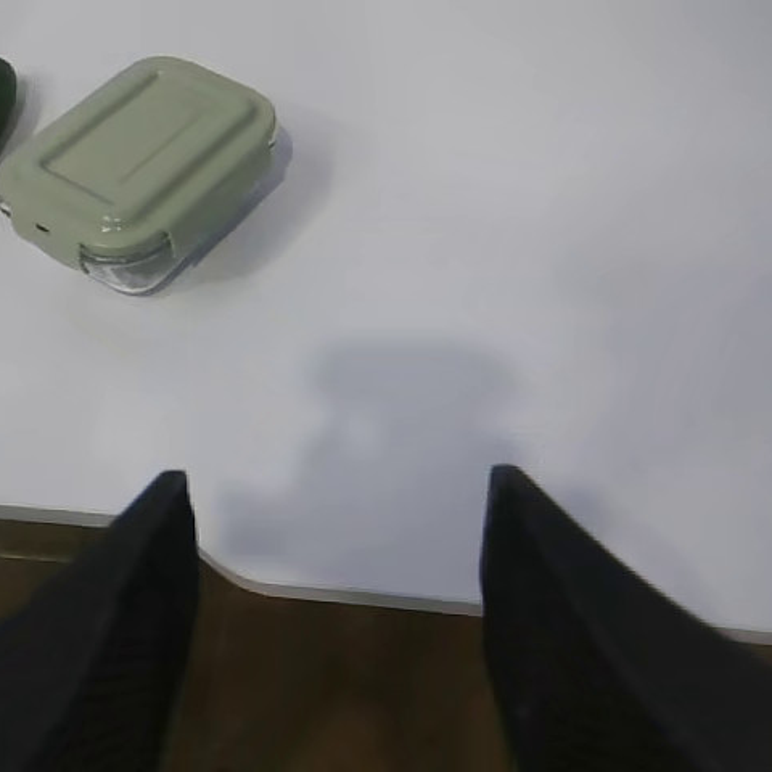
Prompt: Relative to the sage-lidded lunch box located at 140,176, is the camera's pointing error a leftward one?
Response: No

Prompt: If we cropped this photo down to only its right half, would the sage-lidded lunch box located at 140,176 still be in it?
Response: No

